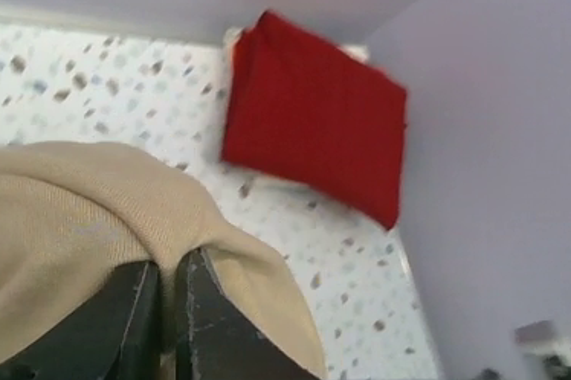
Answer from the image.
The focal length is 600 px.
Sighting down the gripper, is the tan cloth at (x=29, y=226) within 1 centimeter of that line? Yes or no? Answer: no
